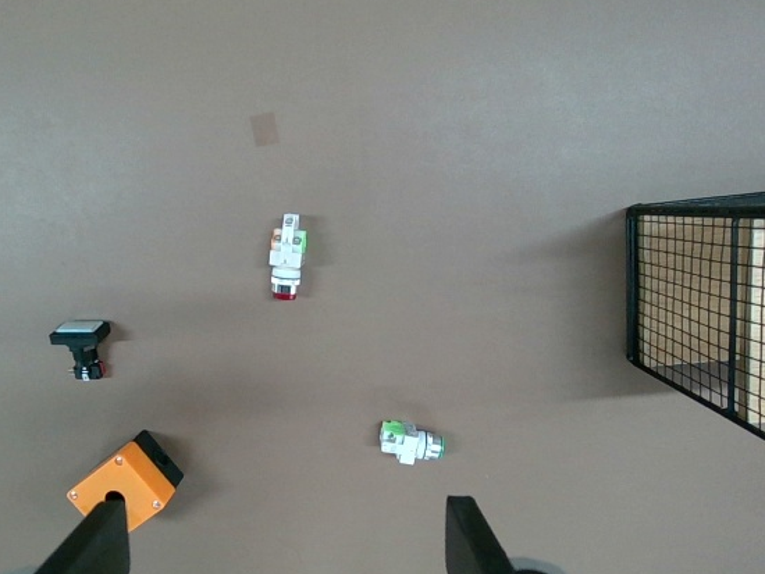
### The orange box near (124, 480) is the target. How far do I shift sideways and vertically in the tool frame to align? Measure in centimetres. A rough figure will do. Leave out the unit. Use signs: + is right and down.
[-19, 14]

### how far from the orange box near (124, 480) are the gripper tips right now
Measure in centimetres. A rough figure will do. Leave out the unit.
43

